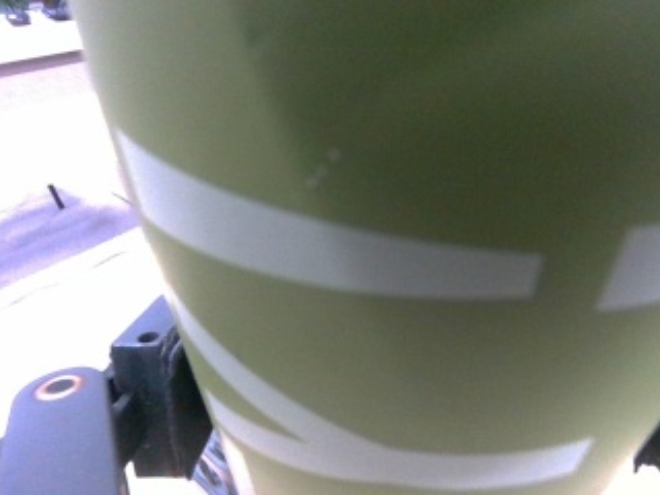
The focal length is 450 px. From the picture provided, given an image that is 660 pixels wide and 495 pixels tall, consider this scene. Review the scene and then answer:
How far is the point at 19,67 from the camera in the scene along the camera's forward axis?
132.7 cm

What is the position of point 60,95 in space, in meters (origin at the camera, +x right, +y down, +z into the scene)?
(-0.818, -0.463, 1.428)

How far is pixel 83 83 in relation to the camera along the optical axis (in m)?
1.456

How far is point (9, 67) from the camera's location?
1.314 meters

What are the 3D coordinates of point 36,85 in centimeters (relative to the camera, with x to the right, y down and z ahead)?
(-85.6, -47.4, 137.3)

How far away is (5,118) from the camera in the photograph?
1348 millimetres

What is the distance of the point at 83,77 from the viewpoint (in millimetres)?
1450

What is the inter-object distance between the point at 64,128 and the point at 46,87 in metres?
0.130

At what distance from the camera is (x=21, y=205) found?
7.218 ft

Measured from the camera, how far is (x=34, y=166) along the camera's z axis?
145.0 cm

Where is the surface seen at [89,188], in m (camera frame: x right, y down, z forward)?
(-1.176, -0.289, 2.293)

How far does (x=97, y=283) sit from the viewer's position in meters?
0.441

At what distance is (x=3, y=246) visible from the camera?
1886 millimetres

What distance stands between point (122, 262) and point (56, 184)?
7.358ft
